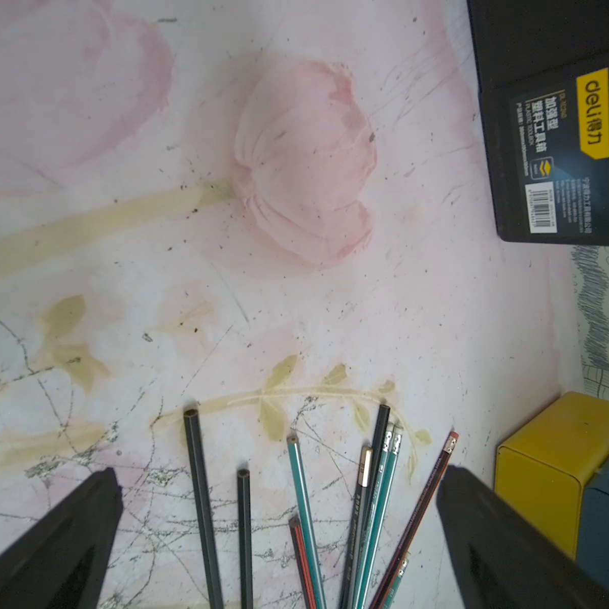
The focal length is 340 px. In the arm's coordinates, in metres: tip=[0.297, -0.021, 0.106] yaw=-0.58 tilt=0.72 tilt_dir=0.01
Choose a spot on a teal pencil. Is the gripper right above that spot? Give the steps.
Teal pencil: pixel (292, 440)
Where the gripper would land: (174, 393)
Gap right in the image ≈ 0.070 m
Gap up in the image ≈ -0.043 m
Image right, in the arm's axes = (cos(yaw), sin(yaw)) = (cos(-0.58), sin(-0.58)) = (0.836, -0.548)
Image up, in the arm's axes = (-sin(yaw), cos(yaw)) = (0.548, 0.836)
Move = gap right × image right + gap up × image up = 0.070 × (0.836, -0.548) + (-0.043) × (0.548, 0.836) = (0.035, -0.074) m
New position = tip + move = (0.297, -0.021) + (0.035, -0.074) = (0.332, -0.095) m
Distance to move = √(0.035² + (-0.074)²) = 0.082 m
Lined up (within 0.02 m)? 0.082 ≥ 0.02, so no
